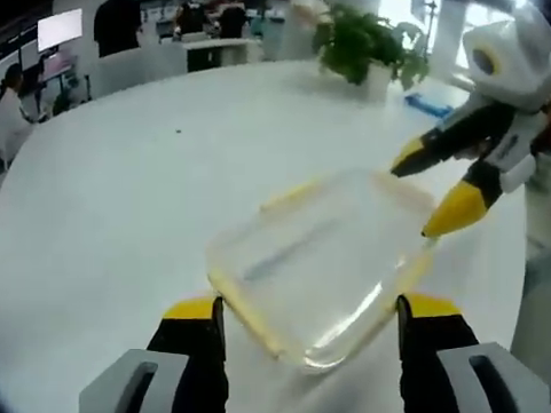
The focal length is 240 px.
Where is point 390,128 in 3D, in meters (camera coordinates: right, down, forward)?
(0.256, -0.175, 0.487)

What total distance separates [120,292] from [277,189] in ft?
0.738

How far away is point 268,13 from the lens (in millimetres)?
3114

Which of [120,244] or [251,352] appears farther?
[120,244]

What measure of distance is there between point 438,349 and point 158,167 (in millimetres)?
391

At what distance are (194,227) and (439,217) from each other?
23.6 centimetres

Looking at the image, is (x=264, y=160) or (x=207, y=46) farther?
(x=207, y=46)

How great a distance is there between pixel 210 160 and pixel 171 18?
3.933m

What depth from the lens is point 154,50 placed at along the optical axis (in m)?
0.739

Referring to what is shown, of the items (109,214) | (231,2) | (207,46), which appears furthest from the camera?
(231,2)

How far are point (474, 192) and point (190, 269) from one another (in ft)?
0.804

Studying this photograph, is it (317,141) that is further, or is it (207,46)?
(207,46)

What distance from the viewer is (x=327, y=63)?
2.278ft

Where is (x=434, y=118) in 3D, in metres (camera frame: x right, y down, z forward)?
(0.482, -0.267, 0.594)

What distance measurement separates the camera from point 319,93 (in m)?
0.672

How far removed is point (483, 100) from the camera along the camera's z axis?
0.471ft

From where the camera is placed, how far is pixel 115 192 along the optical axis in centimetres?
30.1

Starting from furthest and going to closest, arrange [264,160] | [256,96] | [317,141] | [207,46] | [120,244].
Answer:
[207,46] > [256,96] > [317,141] > [264,160] > [120,244]

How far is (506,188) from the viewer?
112mm

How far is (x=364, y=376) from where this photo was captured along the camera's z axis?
0.469 ft

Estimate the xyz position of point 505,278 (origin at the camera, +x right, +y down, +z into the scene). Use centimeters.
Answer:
(26.9, 9.8, 18.5)

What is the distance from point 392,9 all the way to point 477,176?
5266mm

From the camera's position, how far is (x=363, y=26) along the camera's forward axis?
0.521 m
